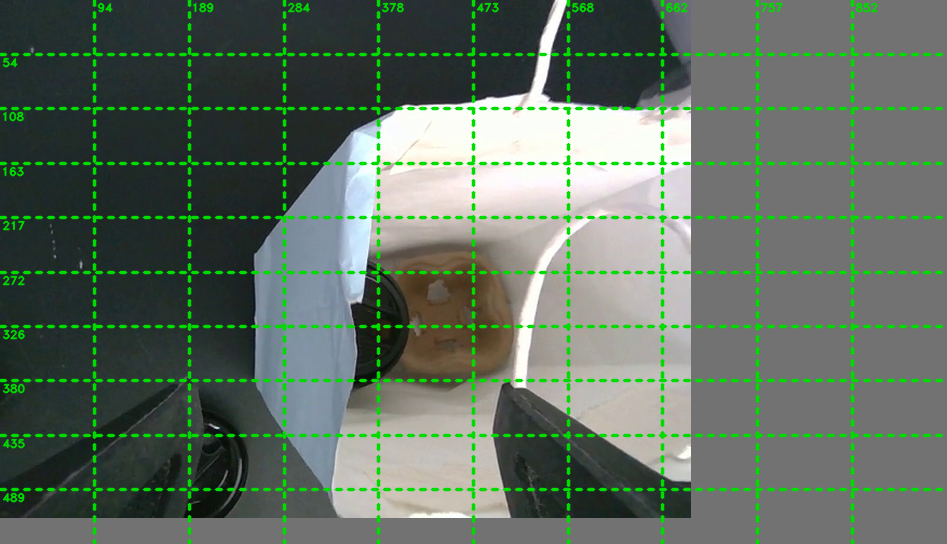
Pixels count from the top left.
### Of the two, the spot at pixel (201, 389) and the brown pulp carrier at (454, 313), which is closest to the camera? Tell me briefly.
The spot at pixel (201, 389), by the look of it.

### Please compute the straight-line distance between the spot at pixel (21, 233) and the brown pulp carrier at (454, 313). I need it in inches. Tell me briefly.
15 in

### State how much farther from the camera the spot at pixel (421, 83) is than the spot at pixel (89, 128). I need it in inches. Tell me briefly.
Roughly 5 in.

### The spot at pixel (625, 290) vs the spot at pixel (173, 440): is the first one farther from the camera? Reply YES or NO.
YES

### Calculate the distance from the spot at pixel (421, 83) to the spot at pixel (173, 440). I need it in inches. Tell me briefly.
~19 in

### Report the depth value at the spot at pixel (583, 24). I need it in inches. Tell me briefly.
It's 23 in away.

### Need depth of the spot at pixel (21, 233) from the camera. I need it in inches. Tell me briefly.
I'd estimate 13 in.

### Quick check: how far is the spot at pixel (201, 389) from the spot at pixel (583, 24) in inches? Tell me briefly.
Around 27 in.

